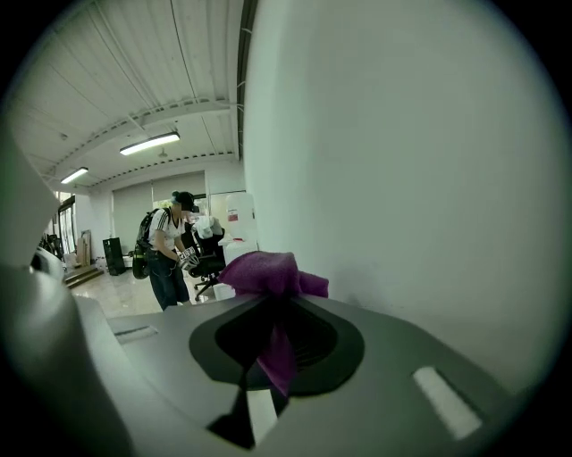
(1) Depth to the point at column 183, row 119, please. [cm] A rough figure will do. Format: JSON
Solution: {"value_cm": 144}
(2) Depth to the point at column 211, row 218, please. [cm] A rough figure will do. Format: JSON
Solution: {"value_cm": 210}
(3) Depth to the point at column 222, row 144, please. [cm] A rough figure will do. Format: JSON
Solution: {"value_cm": 283}
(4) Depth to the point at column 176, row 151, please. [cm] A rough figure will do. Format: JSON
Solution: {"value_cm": 255}
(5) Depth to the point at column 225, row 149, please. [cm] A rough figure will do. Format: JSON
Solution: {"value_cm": 314}
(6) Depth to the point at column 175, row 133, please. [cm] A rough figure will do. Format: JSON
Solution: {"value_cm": 156}
